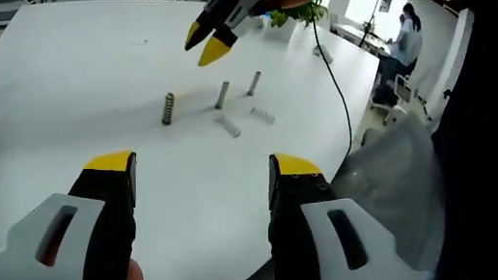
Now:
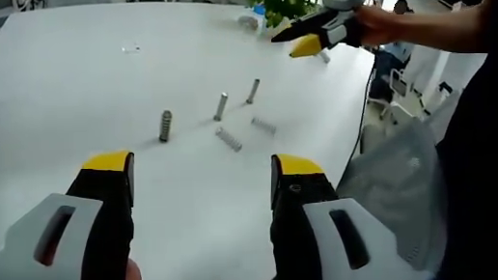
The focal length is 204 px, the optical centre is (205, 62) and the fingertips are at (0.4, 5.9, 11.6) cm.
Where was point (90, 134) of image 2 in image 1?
[95, 117]
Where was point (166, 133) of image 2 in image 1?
[169, 116]
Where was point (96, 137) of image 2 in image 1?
[102, 120]
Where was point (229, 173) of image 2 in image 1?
[227, 157]
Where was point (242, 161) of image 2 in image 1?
[241, 147]
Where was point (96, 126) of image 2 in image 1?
[102, 110]
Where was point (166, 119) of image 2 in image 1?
[169, 101]
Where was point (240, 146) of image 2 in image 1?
[238, 133]
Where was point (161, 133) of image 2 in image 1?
[164, 116]
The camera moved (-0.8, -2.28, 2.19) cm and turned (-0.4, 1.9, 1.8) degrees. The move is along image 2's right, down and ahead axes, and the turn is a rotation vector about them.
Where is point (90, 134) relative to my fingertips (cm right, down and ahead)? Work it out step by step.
Same point in image 1: (95, 117)
Lens distortion: too large to triangulate
Depth by eye ≈ 26.9 cm
Right of the camera ≈ -18.1 cm
Down from the camera ≈ 11.4 cm
From the fingertips = (right, down, depth) − fingertips = (-18.1, 11.4, 26.9) − (0.4, 5.9, 11.6) = (-18.5, 5.5, 15.3) cm
Between the fingers? no
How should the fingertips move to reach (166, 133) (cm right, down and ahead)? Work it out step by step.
Same point in image 1: (169, 116)
Lens distortion: too large to triangulate
Depth by eye ≈ 29.1 cm
Right of the camera ≈ -5.9 cm
Down from the camera ≈ 10.8 cm
From the fingertips = (right, down, depth) − fingertips = (-5.9, 10.8, 29.1) − (0.4, 5.9, 11.6) = (-6.3, 4.9, 17.5) cm
Between the fingers? no
